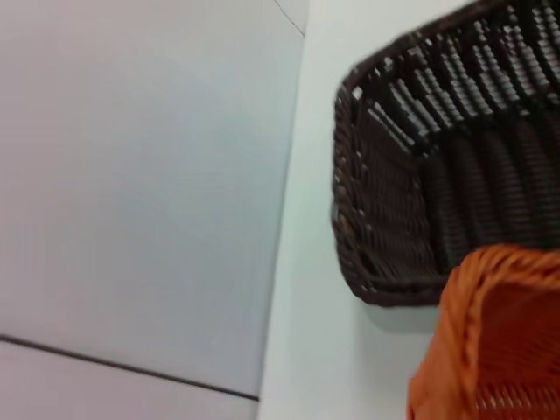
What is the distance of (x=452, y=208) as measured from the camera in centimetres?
43.4

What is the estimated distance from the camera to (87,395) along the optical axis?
13.40 inches

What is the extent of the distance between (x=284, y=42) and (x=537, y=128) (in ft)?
1.01

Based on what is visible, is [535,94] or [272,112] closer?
[535,94]

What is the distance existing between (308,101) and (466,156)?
0.678 ft

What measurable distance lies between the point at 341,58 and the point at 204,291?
0.31m

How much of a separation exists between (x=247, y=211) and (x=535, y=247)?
245 millimetres

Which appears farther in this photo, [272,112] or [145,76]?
[272,112]

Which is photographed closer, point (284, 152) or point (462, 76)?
point (462, 76)

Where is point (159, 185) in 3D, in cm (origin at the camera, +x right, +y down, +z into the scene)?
(-9.0, -2.1, 42.0)

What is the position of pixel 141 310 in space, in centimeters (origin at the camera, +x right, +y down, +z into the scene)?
(-9.5, 7.0, 38.3)

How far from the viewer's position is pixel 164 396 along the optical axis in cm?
38.8

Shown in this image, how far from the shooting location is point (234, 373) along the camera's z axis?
45.0cm

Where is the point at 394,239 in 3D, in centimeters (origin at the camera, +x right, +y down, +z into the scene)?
(8.9, 2.0, 39.7)

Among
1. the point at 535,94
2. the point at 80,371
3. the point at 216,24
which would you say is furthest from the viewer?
the point at 216,24

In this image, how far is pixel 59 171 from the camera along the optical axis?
35.3 centimetres

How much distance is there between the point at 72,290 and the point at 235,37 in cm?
31.7

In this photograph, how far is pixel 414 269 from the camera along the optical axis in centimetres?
39.3

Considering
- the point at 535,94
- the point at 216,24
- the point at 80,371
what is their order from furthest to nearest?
the point at 216,24 → the point at 535,94 → the point at 80,371

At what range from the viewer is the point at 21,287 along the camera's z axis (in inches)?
12.45

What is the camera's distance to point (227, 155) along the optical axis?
19.56 inches

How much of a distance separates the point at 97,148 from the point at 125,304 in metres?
0.11

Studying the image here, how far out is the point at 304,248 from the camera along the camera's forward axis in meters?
0.51
